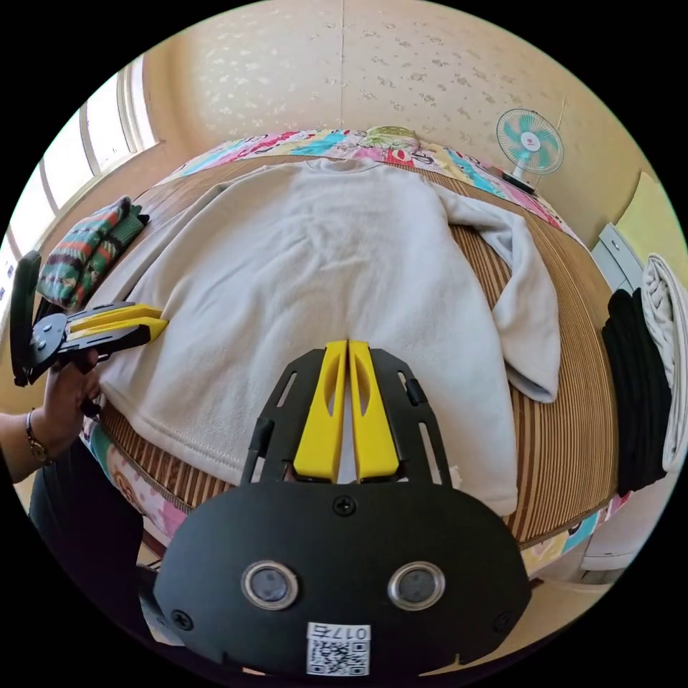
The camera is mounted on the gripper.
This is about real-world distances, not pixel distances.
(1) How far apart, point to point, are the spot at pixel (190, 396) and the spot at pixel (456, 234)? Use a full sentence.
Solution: As the crow flies, the spot at pixel (190, 396) to the spot at pixel (456, 234) is 436mm.
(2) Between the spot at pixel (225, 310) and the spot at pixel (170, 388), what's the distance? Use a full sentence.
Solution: The vector from the spot at pixel (225, 310) to the spot at pixel (170, 388) has a length of 96mm.
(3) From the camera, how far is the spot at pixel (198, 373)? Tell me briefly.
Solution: The depth of the spot at pixel (198, 373) is 155mm.
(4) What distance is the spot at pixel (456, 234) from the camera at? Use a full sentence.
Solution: Seen from the camera, the spot at pixel (456, 234) lies at a depth of 282mm.
